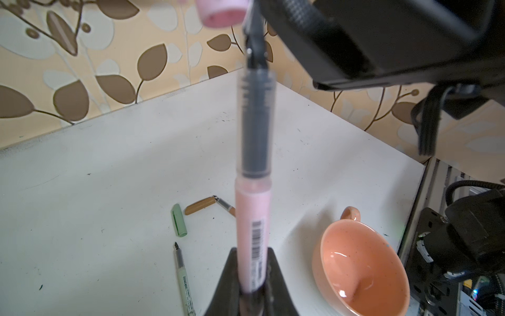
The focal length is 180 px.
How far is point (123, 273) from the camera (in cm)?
26.6
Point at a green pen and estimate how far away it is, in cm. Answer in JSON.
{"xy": [181, 270], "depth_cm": 27.4}
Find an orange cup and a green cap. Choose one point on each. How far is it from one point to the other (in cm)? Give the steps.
Orange cup: pixel (360, 275), depth ≈ 28.7 cm
Green cap: pixel (181, 232), depth ≈ 30.6 cm
Difference across the image ≈ 30.6 cm
Depth difference = 30.6 - 28.7 = 1.9 cm
Total distance = √(difference across the image² + depth difference²) = √(30.6² + 1.9²) = 30.7 cm
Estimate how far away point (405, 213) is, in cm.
38.4
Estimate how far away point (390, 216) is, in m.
0.375
